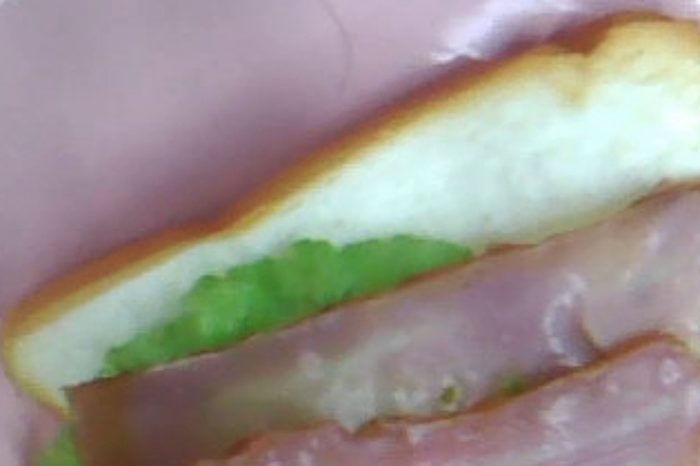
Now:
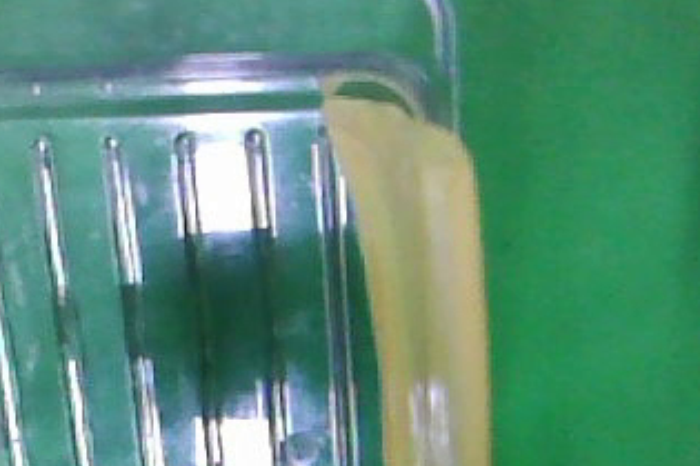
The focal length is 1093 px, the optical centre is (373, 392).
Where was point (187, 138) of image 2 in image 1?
out of view
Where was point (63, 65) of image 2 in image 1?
out of view
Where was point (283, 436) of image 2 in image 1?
out of view
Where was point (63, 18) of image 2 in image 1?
out of view
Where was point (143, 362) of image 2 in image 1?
out of view
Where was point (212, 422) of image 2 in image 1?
out of view
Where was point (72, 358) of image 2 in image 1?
out of view
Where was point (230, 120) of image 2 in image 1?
out of view
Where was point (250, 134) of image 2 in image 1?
out of view
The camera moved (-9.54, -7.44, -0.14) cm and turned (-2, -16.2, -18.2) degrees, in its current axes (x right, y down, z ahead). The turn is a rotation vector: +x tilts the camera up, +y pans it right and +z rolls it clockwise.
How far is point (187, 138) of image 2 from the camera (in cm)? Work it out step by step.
Match in image 1: out of view, so can't triangulate
Depth by eye ≈ 16.8 cm
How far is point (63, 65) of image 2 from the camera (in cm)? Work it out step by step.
Match in image 1: out of view, so can't triangulate
Depth by eye ≈ 16.4 cm
